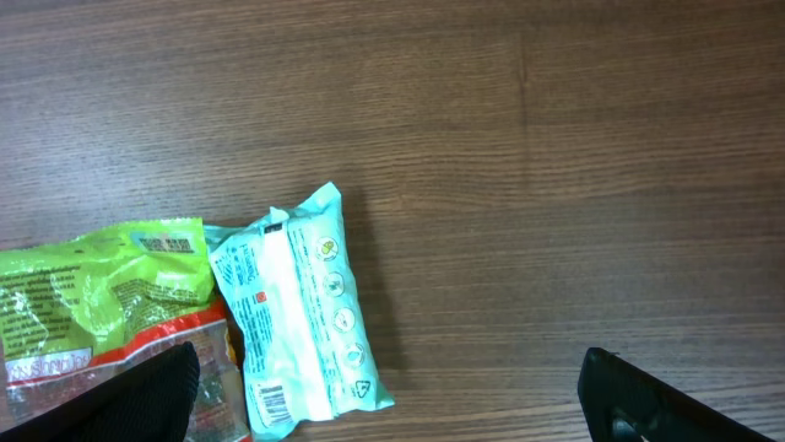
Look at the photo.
Q1. If this photo were rotated a full 360 degrees, would the packet at <107, 298> end up to the right or left of the teal pack?
A1. Left.

Q2. If the packet at <107, 298> is nudged a bit to the left in the camera view, does the horizontal gap between it and the teal pack shrink?
A2. No.

